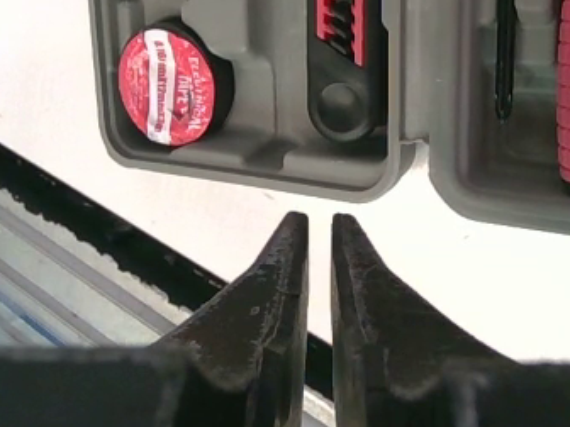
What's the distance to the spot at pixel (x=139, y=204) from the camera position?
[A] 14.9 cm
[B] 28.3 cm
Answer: B
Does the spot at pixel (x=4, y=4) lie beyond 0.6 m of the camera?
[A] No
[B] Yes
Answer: A
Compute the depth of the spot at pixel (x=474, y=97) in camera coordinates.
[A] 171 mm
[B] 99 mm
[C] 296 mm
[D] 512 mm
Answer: A
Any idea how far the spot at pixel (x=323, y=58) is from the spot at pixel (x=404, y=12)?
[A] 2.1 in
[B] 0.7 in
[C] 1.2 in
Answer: C
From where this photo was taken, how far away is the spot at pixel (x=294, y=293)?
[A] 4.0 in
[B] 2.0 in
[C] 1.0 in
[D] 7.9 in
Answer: A
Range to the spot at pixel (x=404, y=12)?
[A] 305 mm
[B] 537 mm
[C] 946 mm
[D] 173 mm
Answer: D
